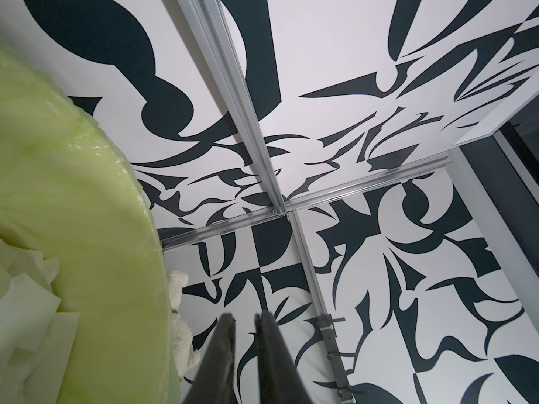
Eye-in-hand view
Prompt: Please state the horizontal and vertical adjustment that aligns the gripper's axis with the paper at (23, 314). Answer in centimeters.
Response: Left: 17.0 centimeters, then down: 8.1 centimeters

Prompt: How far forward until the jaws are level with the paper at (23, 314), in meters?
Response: 0.067 meters

